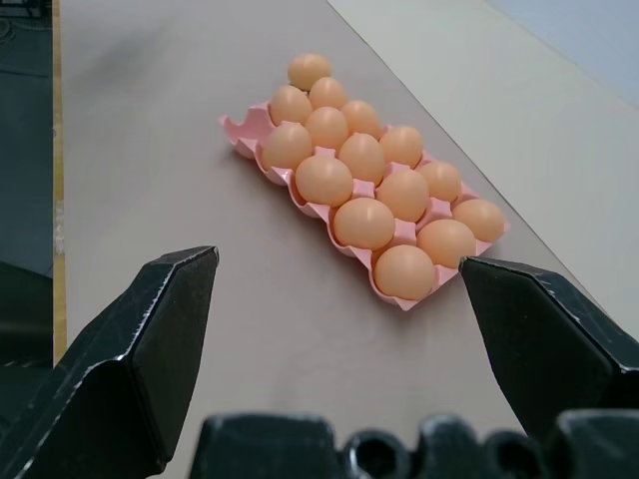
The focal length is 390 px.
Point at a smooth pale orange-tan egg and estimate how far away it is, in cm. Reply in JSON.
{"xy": [404, 269], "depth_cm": 25.2}
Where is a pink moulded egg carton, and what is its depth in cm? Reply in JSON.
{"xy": [247, 135], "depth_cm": 35.8}
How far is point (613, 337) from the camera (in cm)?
6.0
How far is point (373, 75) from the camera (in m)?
0.510
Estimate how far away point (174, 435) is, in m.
0.070
